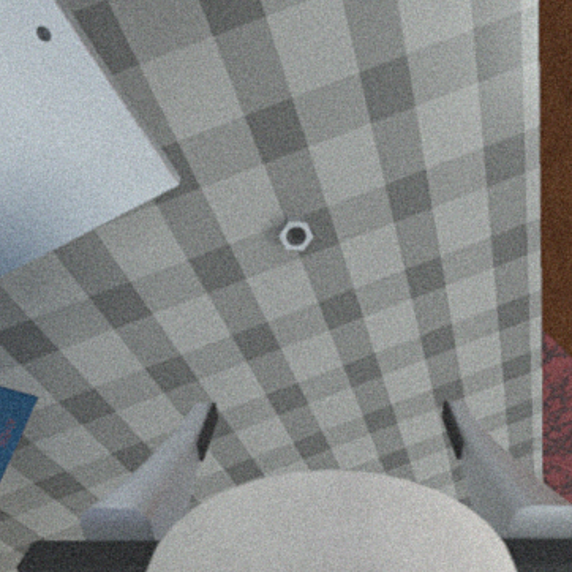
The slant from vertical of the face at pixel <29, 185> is 90 deg.
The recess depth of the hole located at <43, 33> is 0.007 m.
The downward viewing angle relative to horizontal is 58 deg.
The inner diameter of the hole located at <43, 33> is 0.004 m.
